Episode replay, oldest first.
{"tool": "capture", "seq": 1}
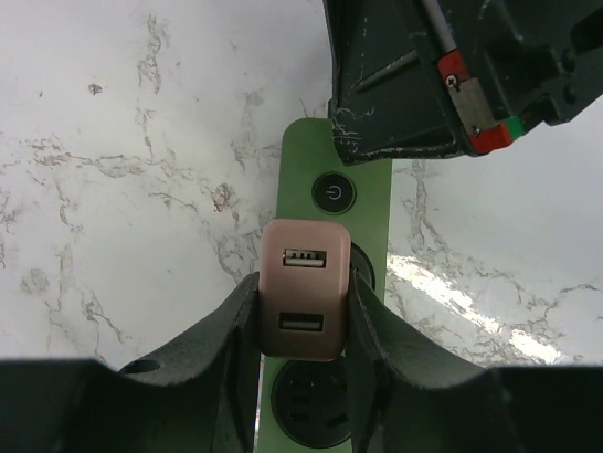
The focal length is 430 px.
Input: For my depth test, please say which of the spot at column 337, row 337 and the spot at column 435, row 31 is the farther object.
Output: The spot at column 337, row 337.
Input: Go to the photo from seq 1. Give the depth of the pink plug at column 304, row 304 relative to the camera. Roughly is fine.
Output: 0.12 metres.
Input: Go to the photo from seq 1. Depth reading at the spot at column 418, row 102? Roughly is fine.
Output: 0.12 metres.
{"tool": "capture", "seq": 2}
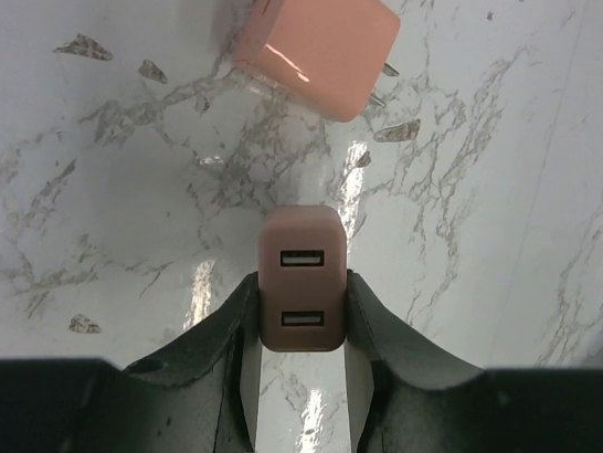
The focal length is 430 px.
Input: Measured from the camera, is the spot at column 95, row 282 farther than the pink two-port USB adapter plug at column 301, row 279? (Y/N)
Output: Y.
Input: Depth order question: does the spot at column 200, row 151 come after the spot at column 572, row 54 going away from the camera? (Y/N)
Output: N.
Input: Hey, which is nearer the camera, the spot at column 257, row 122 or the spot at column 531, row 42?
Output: The spot at column 257, row 122.
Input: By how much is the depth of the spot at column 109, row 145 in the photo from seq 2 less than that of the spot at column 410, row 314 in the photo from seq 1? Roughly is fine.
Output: 0.06 metres.
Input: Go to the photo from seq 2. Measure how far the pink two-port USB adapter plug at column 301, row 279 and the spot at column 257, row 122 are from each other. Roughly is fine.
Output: 0.07 metres.
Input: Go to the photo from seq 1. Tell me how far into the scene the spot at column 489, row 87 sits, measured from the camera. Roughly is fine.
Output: 0.07 metres.
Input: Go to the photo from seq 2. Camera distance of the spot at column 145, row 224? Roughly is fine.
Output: 0.15 metres.
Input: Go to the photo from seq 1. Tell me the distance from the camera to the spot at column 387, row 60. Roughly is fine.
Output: 0.12 metres.
